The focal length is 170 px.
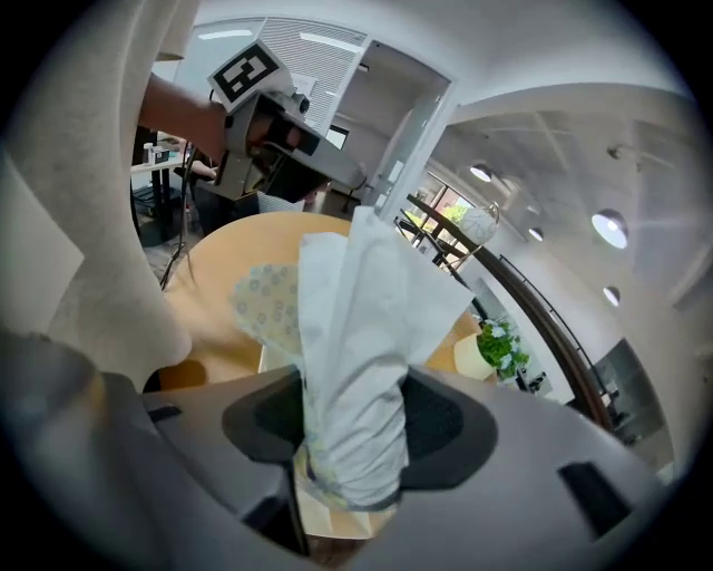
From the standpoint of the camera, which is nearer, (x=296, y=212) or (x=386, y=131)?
(x=296, y=212)

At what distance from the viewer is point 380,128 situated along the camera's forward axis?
2.929 meters

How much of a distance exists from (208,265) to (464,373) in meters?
0.666

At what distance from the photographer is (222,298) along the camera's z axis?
27.5cm

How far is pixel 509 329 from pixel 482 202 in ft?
16.143

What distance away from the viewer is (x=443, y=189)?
12.866ft

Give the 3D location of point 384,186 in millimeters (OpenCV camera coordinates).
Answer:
(361, -1337, 2085)

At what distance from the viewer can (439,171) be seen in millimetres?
3372

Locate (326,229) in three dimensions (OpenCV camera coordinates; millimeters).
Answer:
(-128, -227, 659)

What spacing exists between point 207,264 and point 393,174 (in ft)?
7.086

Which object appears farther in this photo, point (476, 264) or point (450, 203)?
point (476, 264)

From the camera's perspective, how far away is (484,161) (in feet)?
9.631

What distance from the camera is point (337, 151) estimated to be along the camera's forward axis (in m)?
0.135

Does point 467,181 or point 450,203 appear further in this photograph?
point 450,203

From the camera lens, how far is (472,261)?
5344mm

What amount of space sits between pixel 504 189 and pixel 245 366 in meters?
5.518

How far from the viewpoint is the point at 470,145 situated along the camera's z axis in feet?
9.212

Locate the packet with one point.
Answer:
[358,301]
